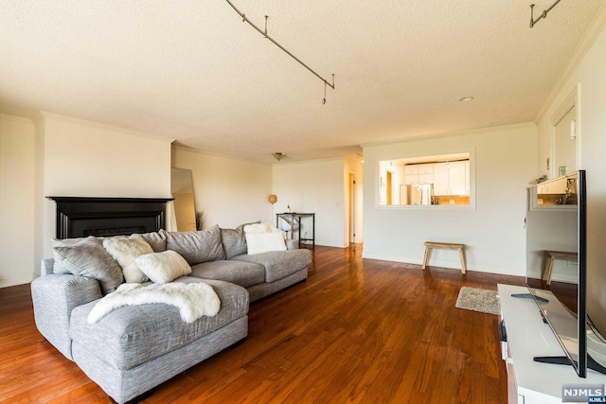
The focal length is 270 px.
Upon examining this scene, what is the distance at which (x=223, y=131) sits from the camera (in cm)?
467

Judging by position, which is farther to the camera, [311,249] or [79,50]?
[311,249]

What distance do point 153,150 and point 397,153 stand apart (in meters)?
4.60

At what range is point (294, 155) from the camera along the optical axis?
684cm

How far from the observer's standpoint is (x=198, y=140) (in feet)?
17.3

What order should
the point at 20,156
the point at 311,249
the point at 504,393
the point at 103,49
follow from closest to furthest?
1. the point at 504,393
2. the point at 103,49
3. the point at 20,156
4. the point at 311,249

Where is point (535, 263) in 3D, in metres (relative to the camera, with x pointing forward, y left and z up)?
(1.77, -1.55, -0.41)

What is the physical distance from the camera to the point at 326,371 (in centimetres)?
187

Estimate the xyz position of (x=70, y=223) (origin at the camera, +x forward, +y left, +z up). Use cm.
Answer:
(379, 332, -31)

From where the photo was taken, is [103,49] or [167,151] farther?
[167,151]

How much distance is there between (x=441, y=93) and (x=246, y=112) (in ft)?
8.05

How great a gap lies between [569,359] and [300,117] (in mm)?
3566

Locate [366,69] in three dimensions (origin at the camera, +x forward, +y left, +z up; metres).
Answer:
(2.49, -0.60, 1.25)

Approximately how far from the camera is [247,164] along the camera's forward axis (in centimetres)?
752

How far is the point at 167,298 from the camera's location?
182 centimetres

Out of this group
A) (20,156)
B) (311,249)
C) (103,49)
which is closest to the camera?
(103,49)

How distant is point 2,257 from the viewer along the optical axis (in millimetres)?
3785

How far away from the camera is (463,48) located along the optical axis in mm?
2166

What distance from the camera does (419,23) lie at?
1.86 meters

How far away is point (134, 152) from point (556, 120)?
6.00 metres

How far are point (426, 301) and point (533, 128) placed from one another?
331cm

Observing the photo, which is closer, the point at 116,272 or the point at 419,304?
the point at 116,272

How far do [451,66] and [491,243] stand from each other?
10.9 ft
